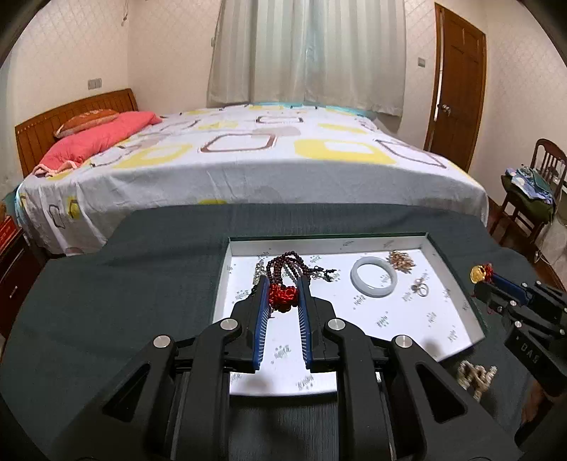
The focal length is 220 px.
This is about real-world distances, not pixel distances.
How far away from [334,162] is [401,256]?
0.833ft

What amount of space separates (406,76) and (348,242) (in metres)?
1.995

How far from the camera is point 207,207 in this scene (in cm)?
45.6

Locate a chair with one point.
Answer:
[532,199]

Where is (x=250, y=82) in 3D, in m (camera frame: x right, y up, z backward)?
(-0.272, 1.174, -1.451)

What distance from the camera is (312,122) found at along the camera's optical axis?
0.933 m

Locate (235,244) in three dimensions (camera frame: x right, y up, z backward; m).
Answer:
(-0.069, -0.022, -0.306)

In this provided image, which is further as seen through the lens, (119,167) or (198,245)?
(119,167)

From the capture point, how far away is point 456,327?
0.203m

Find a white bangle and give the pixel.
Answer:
[373,280]

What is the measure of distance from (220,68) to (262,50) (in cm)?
36.1

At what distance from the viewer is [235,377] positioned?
177 mm

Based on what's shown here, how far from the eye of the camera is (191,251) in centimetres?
33.4

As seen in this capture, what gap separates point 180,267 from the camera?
0.300m

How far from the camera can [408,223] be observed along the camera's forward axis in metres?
0.414

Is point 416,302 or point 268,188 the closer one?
point 416,302

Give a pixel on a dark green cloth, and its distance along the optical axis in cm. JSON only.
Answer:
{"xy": [142, 284], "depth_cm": 26.3}

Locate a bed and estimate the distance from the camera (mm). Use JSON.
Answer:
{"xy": [248, 160], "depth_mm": 469}

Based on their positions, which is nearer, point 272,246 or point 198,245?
point 272,246

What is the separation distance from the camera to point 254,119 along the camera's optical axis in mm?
975

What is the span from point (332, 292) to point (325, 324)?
204 millimetres

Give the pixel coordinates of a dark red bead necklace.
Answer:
[282,261]

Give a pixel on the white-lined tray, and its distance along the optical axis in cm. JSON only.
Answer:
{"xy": [366, 315], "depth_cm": 23.7}
